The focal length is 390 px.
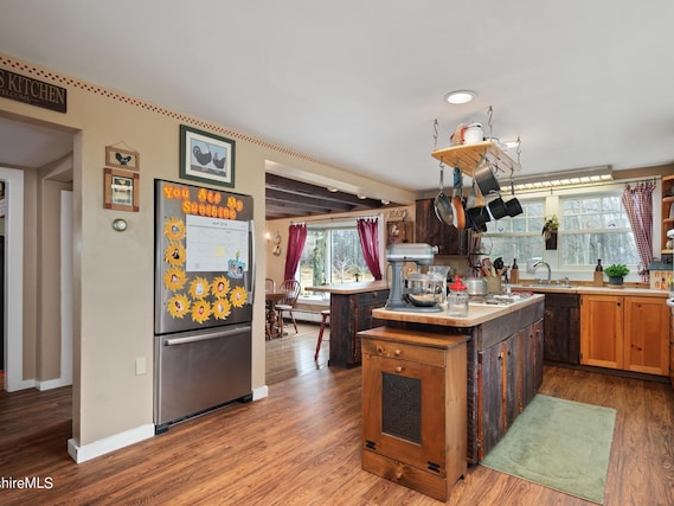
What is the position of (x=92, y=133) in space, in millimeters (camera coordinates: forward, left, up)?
(2480, 1546, 759)

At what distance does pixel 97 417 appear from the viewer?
2.51 m

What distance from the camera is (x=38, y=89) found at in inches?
88.1

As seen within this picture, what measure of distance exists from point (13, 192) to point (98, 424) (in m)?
2.77

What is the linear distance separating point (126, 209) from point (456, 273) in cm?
461

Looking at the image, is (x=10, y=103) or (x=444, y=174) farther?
(x=444, y=174)

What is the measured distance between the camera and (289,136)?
345cm

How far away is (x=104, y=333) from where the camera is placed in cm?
254

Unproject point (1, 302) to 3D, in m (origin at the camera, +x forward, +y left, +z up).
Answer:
(4.27, 3.64, -0.54)

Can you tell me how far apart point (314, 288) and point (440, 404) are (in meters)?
2.86

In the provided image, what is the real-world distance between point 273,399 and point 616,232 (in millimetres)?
4505

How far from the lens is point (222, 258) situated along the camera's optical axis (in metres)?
3.13

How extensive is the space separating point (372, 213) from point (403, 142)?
11.0ft

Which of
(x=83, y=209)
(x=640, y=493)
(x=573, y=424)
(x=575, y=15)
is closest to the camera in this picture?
(x=575, y=15)

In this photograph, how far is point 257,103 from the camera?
108 inches

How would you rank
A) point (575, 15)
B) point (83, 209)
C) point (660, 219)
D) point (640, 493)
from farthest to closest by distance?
1. point (660, 219)
2. point (83, 209)
3. point (640, 493)
4. point (575, 15)

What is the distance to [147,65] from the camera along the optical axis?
223 centimetres

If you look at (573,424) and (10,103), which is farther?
(573,424)

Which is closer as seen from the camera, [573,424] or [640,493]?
[640,493]

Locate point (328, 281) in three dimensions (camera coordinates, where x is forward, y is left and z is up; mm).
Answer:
(7937, 165, -582)

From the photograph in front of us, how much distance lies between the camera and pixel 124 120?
2.63 m

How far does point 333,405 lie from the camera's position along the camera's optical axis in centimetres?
334

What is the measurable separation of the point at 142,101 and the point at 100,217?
0.87m
